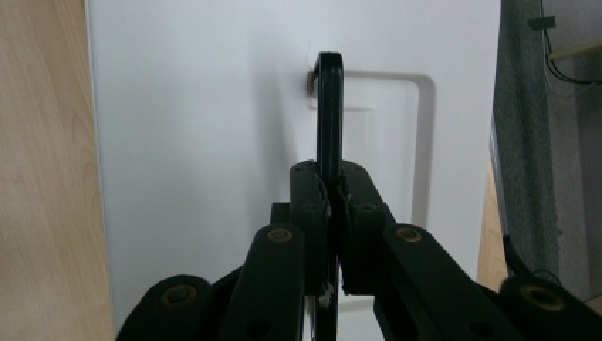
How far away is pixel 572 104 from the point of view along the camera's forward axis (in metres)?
1.30

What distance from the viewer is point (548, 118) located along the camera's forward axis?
1.26 meters

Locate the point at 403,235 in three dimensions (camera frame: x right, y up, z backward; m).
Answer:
(0.024, -0.015, -0.072)

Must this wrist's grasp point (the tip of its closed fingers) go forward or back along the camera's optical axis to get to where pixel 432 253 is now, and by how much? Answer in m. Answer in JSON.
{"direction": "back", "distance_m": 0.047}

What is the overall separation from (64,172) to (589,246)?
6.230ft

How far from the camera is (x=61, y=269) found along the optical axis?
291mm

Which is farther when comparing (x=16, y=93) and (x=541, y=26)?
(x=541, y=26)

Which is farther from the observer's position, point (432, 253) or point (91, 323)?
point (91, 323)

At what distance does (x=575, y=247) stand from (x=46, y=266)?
182.0cm

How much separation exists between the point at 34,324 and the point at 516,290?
389mm

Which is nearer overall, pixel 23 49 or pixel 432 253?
pixel 432 253

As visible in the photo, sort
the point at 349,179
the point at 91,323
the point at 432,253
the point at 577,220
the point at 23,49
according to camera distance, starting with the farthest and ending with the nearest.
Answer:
the point at 577,220 > the point at 91,323 > the point at 23,49 > the point at 349,179 > the point at 432,253

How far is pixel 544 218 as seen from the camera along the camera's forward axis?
129.3cm

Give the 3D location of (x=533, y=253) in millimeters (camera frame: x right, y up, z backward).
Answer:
(980, -352, -1290)

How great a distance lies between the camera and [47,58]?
0.914 feet

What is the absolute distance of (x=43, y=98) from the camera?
0.917 ft

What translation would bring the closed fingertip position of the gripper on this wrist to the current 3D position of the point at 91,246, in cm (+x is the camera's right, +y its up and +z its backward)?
(-21.1, -6.7, -18.4)

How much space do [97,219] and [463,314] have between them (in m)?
0.33

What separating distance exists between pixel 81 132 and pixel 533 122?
1506 mm

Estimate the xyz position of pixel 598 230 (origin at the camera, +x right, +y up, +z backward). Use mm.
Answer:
(1343, -274, -1384)

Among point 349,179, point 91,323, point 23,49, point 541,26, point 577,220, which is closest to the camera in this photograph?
point 349,179

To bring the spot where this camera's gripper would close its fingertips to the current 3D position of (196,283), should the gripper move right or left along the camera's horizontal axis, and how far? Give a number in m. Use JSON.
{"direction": "left", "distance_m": 0.029}

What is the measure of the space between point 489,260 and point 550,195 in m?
1.18

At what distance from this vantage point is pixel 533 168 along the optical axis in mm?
1261

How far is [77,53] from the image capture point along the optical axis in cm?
28.4

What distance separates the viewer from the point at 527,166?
4.107 feet

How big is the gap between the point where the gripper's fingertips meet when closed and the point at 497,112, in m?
1.34
